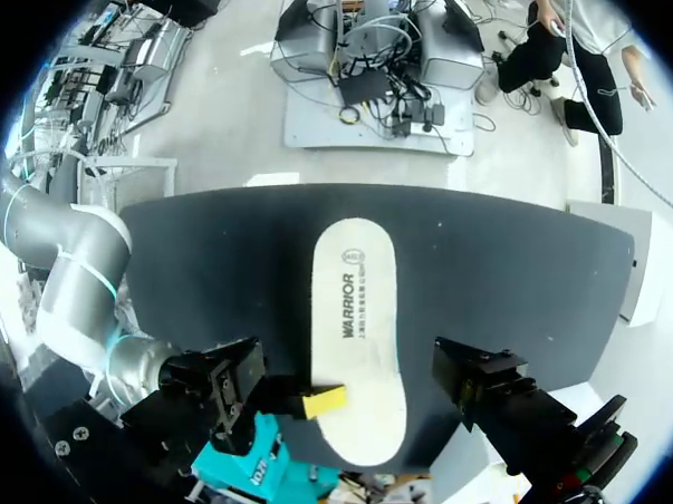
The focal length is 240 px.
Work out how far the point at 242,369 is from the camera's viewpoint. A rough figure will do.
about 3 inches
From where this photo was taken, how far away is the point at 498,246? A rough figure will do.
about 10 inches
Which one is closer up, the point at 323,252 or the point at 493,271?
the point at 323,252
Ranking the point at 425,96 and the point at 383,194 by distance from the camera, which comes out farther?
the point at 425,96
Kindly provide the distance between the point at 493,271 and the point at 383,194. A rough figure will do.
about 7 inches
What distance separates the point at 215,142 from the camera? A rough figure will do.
about 42 inches
